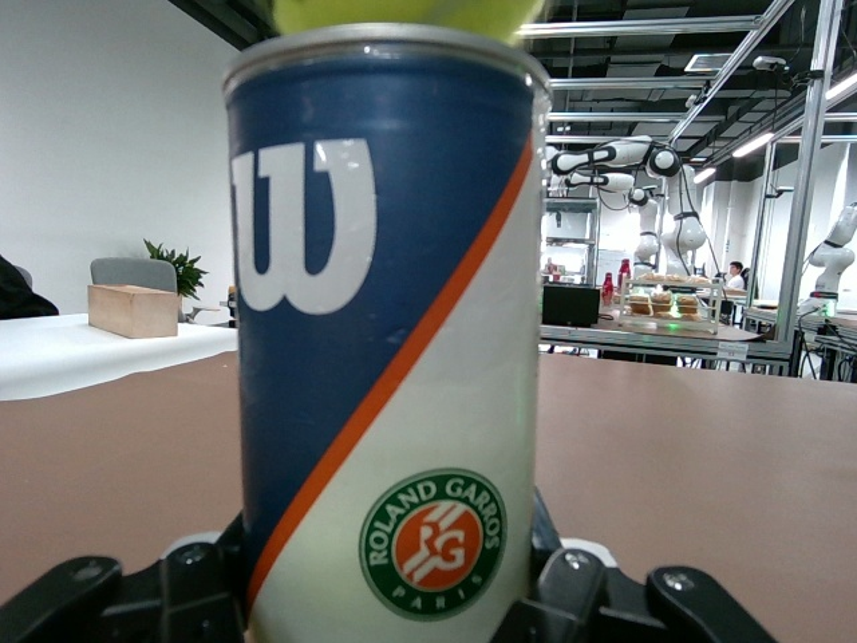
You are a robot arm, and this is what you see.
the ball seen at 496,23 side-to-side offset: Right: 2.3 cm
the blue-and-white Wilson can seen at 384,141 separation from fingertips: 12.4 cm
